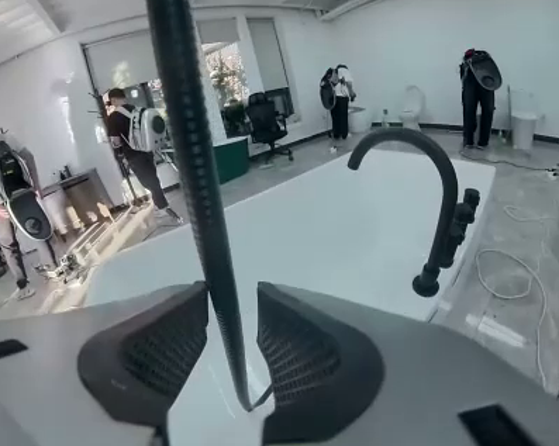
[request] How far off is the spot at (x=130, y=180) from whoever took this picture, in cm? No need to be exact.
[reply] Around 248 cm.
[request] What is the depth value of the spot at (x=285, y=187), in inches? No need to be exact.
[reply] About 38 in from the camera.
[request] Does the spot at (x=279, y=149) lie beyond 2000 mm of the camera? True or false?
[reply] true
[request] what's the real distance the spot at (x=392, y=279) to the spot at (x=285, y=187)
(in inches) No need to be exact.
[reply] Somewhere around 25 in.
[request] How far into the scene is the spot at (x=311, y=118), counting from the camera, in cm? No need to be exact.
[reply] Roughly 409 cm.
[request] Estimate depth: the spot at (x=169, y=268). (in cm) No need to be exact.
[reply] Around 71 cm.
